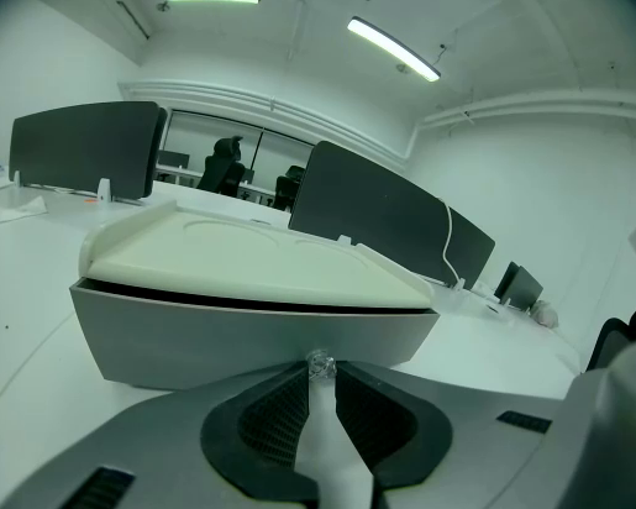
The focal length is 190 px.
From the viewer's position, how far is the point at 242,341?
0.09 meters

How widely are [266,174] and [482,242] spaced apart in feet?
10.48

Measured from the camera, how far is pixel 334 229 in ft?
1.49

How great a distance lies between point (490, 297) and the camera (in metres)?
0.74

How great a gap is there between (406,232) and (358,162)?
0.23 metres

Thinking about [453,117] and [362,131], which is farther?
[362,131]

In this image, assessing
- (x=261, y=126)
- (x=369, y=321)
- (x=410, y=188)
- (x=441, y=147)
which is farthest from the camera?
(x=261, y=126)

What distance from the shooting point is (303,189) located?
40.6 cm

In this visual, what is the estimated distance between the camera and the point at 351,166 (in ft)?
1.33

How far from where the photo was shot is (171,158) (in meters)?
2.31

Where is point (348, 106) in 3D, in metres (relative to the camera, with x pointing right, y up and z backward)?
(0.480, 2.370, -2.571)

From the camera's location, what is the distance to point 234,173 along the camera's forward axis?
2152 mm

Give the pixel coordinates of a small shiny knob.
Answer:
[320,365]

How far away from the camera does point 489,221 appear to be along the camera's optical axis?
5.292 ft

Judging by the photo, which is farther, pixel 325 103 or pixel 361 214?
pixel 325 103

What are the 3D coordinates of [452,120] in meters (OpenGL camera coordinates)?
(1.912, 1.980, -2.046)

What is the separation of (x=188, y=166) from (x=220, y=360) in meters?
3.71

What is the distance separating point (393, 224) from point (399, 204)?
0.05 m
